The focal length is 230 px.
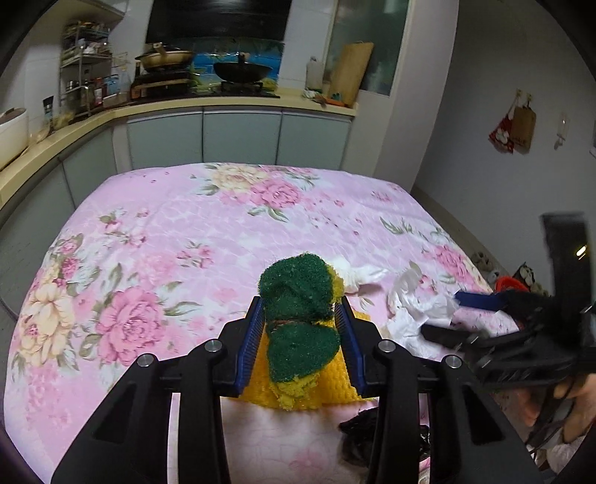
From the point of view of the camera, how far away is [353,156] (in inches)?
43.92

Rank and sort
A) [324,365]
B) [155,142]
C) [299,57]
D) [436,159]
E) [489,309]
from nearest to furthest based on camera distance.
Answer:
[324,365], [489,309], [155,142], [299,57], [436,159]

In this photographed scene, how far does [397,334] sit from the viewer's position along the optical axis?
0.175 meters

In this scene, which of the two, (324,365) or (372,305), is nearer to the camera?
(324,365)

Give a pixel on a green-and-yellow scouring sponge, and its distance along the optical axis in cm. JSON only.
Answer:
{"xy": [300, 298], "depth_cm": 9.9}

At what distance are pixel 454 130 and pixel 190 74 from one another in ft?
7.479

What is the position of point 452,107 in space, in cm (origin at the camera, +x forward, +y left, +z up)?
(156.1, -153.0, 138.8)

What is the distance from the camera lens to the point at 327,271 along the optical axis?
102 millimetres

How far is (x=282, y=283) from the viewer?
0.103m

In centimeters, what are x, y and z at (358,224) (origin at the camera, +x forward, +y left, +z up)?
(32.9, -9.0, 3.4)

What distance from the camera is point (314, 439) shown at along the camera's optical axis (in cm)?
11.9

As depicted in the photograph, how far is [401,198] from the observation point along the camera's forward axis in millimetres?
441

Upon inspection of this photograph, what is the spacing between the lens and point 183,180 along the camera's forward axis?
33.3 cm

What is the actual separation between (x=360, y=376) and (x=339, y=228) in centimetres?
26.1

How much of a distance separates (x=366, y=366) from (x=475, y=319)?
0.844 feet

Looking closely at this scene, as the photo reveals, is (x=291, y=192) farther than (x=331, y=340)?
Yes

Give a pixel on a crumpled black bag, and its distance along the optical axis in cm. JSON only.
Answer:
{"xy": [357, 432], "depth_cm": 11.3}

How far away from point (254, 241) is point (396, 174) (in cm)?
102.1

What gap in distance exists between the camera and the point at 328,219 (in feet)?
1.072
